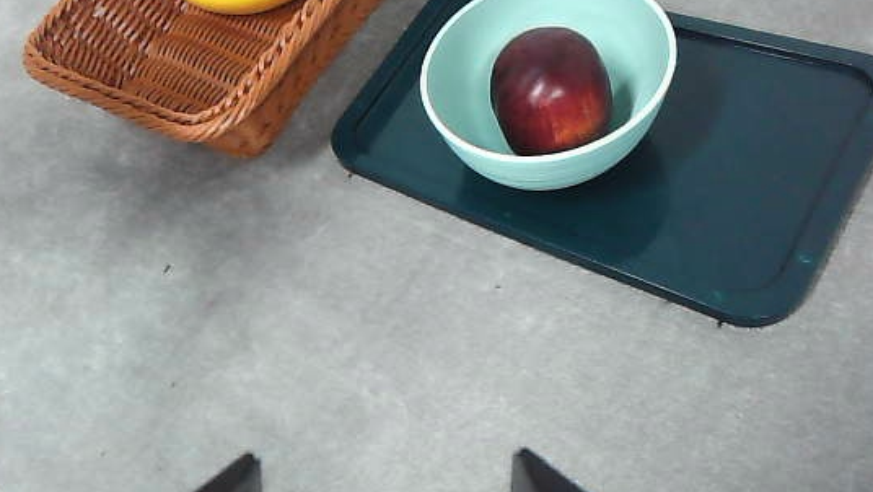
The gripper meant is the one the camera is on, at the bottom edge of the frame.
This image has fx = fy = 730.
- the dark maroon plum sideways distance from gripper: right: 8 centimeters
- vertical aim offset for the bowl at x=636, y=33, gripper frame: up: 6 centimeters
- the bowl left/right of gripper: right
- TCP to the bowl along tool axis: 28 centimeters
